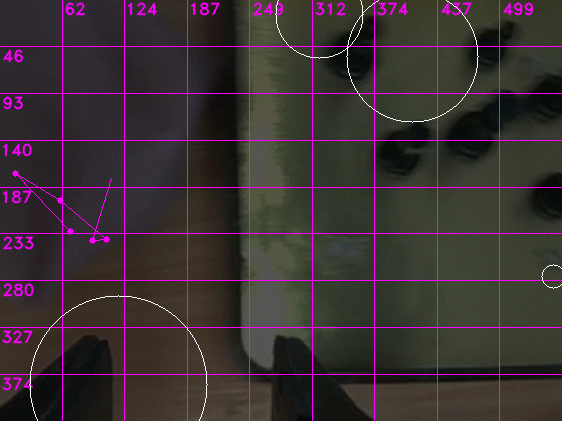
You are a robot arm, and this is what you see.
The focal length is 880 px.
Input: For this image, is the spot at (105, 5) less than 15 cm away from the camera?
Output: Nope
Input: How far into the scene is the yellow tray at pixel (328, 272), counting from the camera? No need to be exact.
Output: 32 cm from the camera.
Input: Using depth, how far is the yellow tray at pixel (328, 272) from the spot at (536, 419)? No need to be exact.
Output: Approximately 9 cm.
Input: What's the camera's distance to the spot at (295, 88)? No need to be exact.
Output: The spot at (295, 88) sits about 34 cm away.
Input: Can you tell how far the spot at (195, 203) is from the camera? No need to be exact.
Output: It's roughly 33 cm from the lens.
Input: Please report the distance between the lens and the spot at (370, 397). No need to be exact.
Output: 32 cm.
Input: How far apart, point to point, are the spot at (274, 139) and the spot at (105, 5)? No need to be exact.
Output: Best guess: 8 cm.
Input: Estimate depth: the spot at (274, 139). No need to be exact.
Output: 33 cm or so.
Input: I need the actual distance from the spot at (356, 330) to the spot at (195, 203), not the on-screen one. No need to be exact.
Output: 8 cm
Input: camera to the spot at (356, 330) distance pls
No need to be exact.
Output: I'd estimate 32 cm.
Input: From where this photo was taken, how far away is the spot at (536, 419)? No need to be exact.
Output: It's about 33 cm away.
